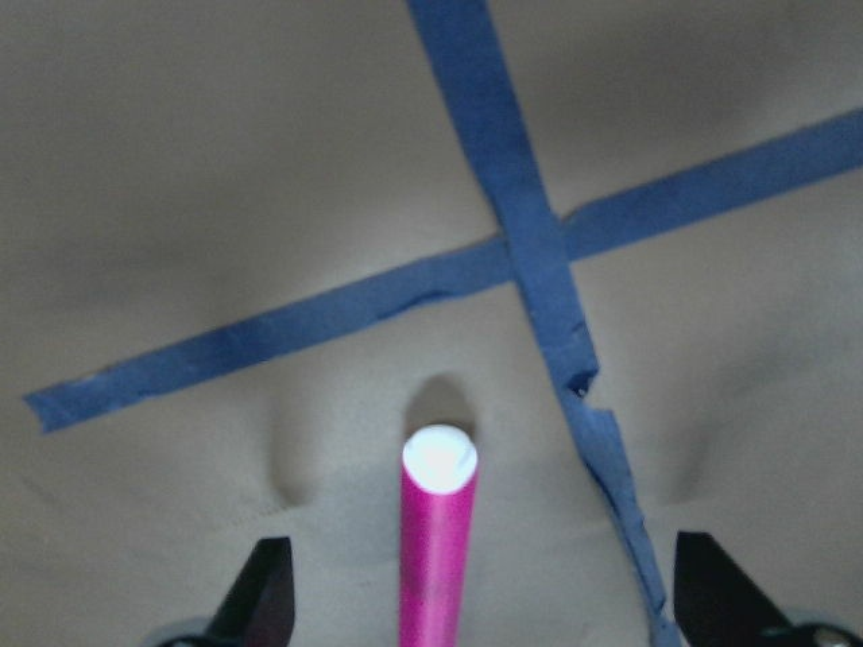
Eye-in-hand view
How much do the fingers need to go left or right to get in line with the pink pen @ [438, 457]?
0.011 m to the left

